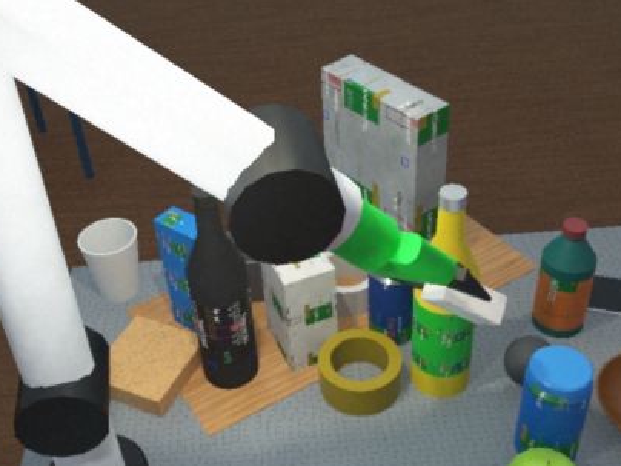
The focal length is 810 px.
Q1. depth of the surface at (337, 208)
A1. roughly 0.646 metres

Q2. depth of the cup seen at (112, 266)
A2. roughly 1.173 metres

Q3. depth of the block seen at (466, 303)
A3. roughly 0.858 metres

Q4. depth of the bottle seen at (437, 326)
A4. roughly 0.983 metres

